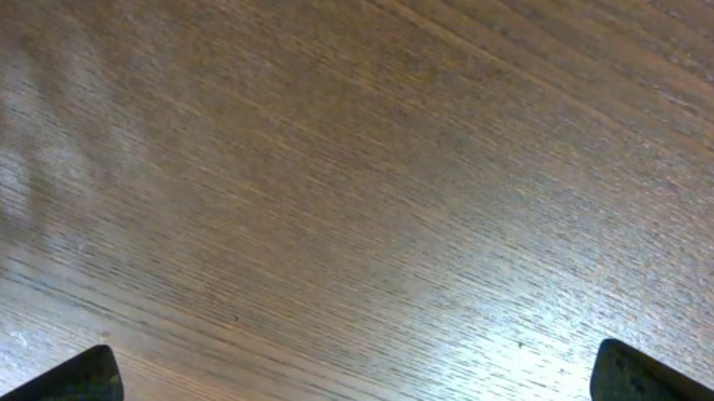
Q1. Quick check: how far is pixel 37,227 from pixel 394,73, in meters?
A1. 0.155 m.

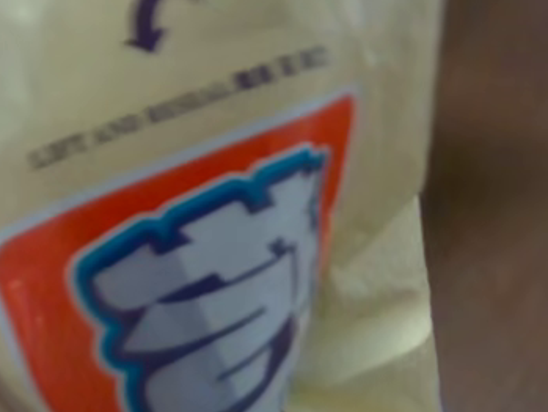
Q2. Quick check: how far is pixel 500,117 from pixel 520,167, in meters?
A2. 0.018 m.

